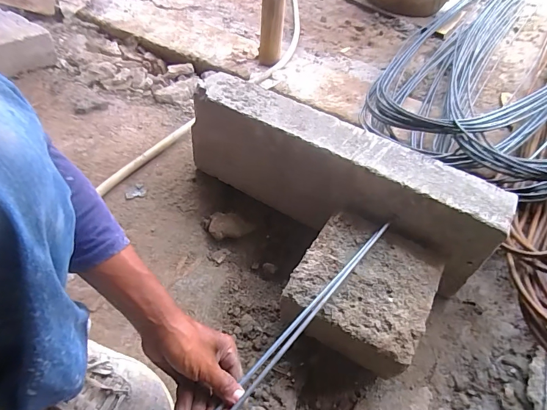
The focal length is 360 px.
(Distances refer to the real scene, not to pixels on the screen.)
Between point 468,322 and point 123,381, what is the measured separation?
0.57 m

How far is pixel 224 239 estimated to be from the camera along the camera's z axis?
0.70 metres

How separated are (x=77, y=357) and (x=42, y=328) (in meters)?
0.11

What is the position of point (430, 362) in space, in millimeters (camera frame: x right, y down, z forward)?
(256, 258, 588)

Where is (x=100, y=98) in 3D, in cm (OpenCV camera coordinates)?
(-47.6, -29.3, 99.0)

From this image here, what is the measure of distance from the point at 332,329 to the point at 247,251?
0.24 m

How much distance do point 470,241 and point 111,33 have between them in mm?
1246

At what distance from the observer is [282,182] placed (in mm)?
717

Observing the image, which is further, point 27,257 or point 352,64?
point 352,64

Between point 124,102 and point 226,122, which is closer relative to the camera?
point 226,122

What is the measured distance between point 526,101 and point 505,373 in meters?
0.68

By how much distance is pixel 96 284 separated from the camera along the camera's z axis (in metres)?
0.41

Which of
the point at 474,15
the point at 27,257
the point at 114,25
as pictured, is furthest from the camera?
the point at 474,15

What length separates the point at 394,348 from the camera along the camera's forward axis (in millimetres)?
486

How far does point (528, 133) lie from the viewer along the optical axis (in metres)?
0.86

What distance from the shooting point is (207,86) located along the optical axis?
27.50 inches

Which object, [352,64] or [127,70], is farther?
[352,64]

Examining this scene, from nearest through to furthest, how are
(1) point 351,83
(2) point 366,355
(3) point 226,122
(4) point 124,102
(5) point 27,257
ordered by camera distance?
(5) point 27,257 → (2) point 366,355 → (3) point 226,122 → (4) point 124,102 → (1) point 351,83

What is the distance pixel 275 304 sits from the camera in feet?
2.11

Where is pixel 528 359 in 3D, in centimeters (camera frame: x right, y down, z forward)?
(41.9, 25.3, 59.1)

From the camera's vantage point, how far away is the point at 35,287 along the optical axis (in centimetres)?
22.4

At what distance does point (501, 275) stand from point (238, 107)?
0.61 metres

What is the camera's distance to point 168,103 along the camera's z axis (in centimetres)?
101.6
